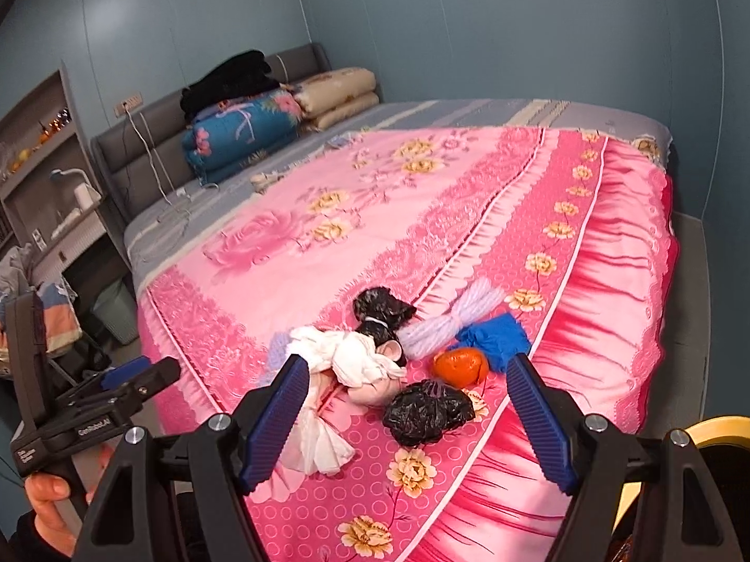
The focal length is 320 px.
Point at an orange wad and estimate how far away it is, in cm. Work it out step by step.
Location: (459, 366)
Endpoints: (432, 374), (488, 363)
Apparent span = sqrt((488 - 432)^2 + (374 - 363)^2) = 57 px
Actual span: about 6.3 cm
Depth = focal length * actual span / apparent span = 320 * 6.3 / 57 = 35.4 cm
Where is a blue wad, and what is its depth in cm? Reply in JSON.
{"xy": [496, 339], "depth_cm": 34.3}
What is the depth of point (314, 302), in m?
0.52
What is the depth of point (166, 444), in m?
0.06
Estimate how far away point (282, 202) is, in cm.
89.7
